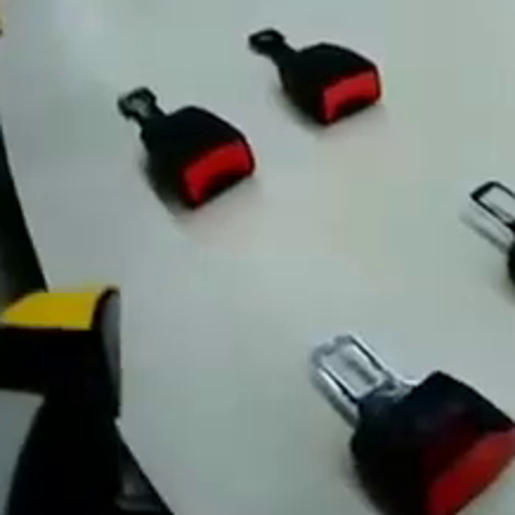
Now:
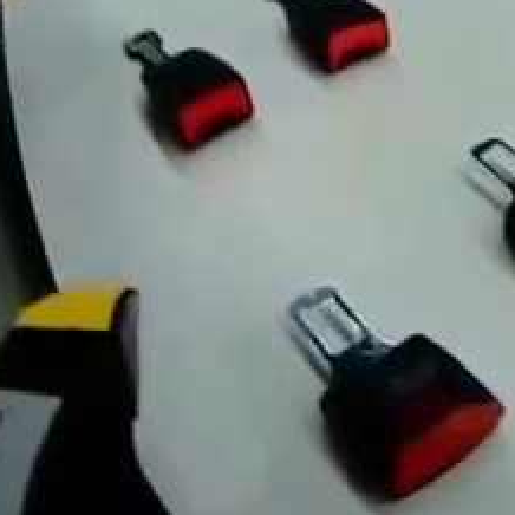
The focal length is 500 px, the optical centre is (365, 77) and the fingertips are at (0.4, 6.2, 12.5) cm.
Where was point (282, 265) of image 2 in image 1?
[297, 317]
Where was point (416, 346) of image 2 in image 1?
[437, 382]
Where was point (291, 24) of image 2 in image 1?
[284, 78]
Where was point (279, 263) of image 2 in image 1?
[295, 315]
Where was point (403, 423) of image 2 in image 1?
[430, 456]
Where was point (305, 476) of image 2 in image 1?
[339, 512]
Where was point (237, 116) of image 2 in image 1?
[239, 173]
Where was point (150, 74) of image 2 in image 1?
[147, 132]
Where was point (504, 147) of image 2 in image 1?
[501, 189]
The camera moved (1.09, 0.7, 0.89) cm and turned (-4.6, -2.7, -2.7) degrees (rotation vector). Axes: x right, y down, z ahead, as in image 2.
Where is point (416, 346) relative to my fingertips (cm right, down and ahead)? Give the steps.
Same point in image 1: (437, 382)
Lens distortion: too large to triangulate
Depth ~ 15.6 cm
Right of the camera ~ 1.8 cm
Down from the camera ~ 9.4 cm
From the fingertips = (right, down, depth) - fingertips = (1.8, 9.4, 15.6) - (0.4, 6.2, 12.5) = (1.4, 3.2, 3.1) cm
Between the fingers? no
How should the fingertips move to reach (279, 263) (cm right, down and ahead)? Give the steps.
Same point in image 1: (295, 315)
Lens distortion: too large to triangulate
Depth ~ 21.3 cm
Right of the camera ~ -3.9 cm
Down from the camera ~ 8.4 cm
From the fingertips = (right, down, depth) - fingertips = (-3.9, 8.4, 21.3) - (0.4, 6.2, 12.5) = (-4.3, 2.2, 8.8) cm
Between the fingers? no
